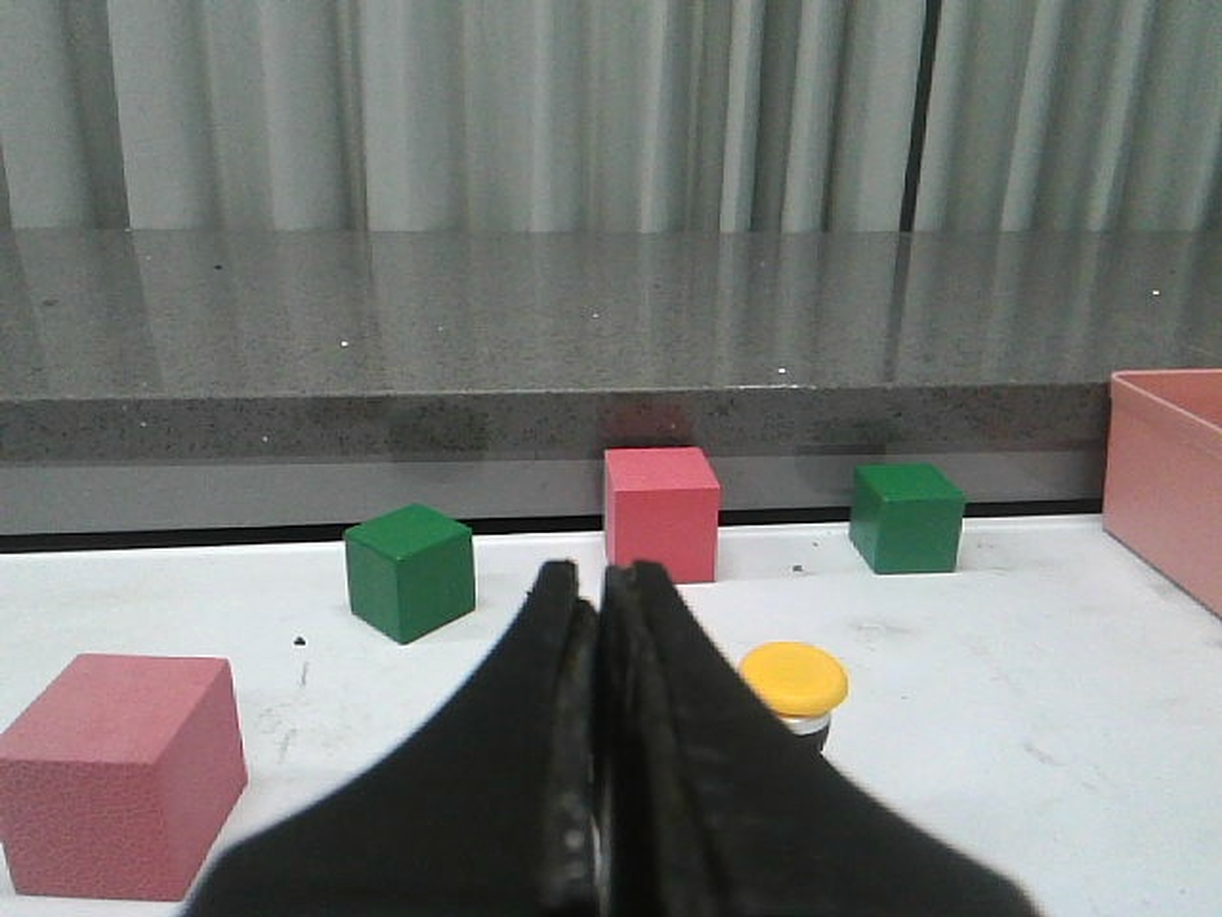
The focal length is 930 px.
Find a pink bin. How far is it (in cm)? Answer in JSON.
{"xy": [1165, 440], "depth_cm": 53.3}
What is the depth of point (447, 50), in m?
1.098
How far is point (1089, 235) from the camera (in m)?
1.181
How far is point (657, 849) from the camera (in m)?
0.069
